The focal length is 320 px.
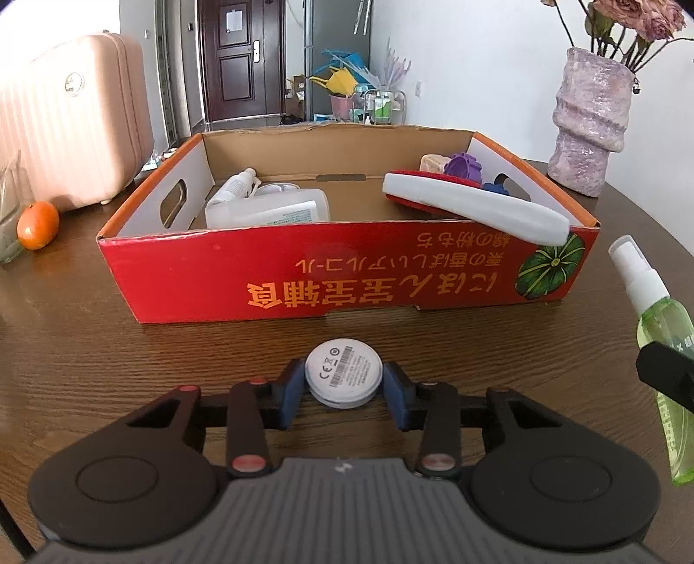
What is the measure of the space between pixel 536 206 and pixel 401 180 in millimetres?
155

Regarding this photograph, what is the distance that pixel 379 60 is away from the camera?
6.684 ft

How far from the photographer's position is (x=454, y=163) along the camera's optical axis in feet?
0.936

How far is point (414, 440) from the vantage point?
0.471 ft

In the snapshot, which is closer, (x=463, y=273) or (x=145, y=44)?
(x=463, y=273)

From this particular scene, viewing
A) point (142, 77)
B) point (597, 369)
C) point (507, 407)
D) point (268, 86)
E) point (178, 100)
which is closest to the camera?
point (507, 407)

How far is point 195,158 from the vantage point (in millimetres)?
295

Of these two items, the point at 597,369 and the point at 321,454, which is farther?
the point at 597,369

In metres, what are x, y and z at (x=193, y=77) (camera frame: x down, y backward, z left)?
(-2.709, -3.161, 1.945)

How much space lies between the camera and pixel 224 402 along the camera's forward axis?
0.094 metres

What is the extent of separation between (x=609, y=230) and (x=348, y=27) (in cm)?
277.4

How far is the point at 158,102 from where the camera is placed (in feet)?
7.842

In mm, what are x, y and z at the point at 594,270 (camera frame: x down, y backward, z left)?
(-19, -257, -251)

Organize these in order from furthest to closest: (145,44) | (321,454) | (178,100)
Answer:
(178,100)
(145,44)
(321,454)

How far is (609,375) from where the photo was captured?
0.542ft

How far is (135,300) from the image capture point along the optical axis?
0.173 metres

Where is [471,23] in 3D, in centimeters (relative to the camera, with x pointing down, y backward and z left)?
(-104.3, -87.9, -49.6)

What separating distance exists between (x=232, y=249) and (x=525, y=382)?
0.181m

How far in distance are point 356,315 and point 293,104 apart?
412.3 centimetres

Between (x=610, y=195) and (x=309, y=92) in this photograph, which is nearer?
(x=610, y=195)

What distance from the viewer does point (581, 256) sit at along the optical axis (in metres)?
0.188

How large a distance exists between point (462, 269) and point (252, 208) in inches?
5.36

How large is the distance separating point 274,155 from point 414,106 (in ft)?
5.213
